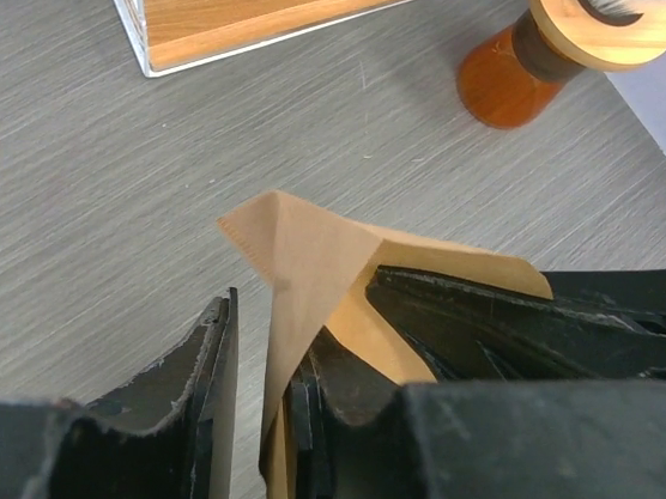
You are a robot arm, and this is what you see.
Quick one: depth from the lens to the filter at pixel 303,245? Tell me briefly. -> The depth of the filter at pixel 303,245 is 129 millimeters.
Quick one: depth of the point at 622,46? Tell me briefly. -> The depth of the point at 622,46 is 393 millimeters.
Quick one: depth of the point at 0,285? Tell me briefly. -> The depth of the point at 0,285 is 370 millimeters.
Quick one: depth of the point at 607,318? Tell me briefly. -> The depth of the point at 607,318 is 120 millimeters.
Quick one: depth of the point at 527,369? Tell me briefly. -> The depth of the point at 527,369 is 127 millimeters.
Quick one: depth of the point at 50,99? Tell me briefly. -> The depth of the point at 50,99 is 408 millimeters.
